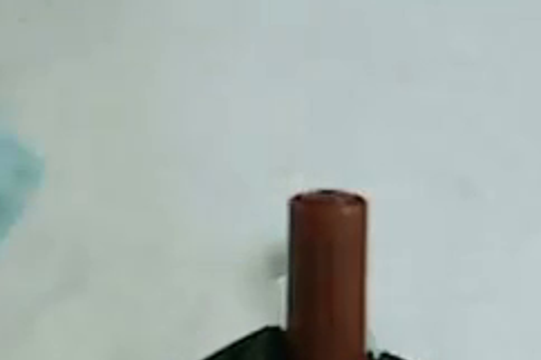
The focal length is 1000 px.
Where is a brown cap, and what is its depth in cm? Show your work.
Location: (327, 318)
Opposite edges: (286, 307), (365, 306)
Span in pixels = √((365 − 286)² + (307 − 306)²) = 79 px
Actual span ≈ 1.0 cm
Depth = focal length × actual span ÷ span in pixels = 1000 × 1.0 ÷ 79 = 12.7 cm
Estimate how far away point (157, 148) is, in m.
0.308
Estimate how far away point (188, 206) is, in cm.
30.9
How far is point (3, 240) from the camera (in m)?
0.293
